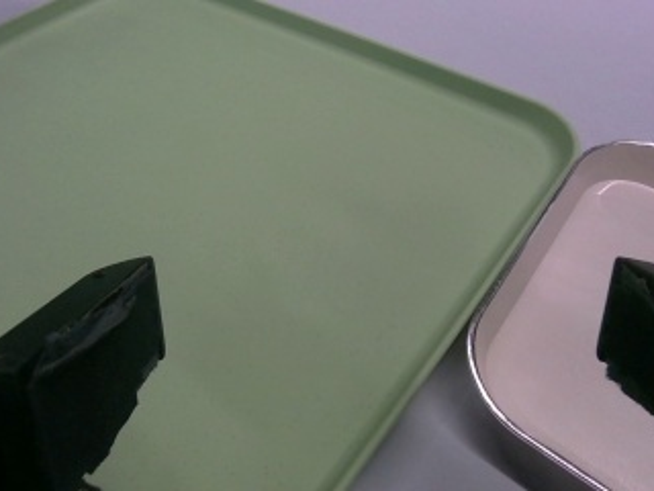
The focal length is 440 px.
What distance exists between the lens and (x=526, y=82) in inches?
9.99

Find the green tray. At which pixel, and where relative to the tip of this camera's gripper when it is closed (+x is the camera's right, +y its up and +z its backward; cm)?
[217,185], offset (-6.7, 3.9, -11.1)

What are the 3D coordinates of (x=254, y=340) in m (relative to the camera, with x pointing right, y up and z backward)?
(-0.028, -0.037, -0.172)

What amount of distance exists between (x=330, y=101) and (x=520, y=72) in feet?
0.378

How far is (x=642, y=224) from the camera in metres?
0.189

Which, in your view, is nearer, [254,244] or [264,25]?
[254,244]

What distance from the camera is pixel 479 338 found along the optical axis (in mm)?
158

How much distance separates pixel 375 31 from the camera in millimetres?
299

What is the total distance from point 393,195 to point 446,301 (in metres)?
0.059

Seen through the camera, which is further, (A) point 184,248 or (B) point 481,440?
(A) point 184,248

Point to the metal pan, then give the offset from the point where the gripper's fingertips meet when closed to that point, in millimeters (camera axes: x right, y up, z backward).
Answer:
(565, 338), offset (76, -26, -50)

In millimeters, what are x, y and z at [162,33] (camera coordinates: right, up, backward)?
(-117, 150, -317)

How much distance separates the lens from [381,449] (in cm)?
14.6

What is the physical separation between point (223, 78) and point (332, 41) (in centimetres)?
7.2

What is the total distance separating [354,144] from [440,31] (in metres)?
0.125

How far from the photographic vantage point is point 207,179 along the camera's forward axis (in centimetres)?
22.6

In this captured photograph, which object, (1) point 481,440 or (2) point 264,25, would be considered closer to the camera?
(1) point 481,440

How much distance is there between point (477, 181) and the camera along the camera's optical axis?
208mm

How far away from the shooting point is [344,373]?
16.1cm
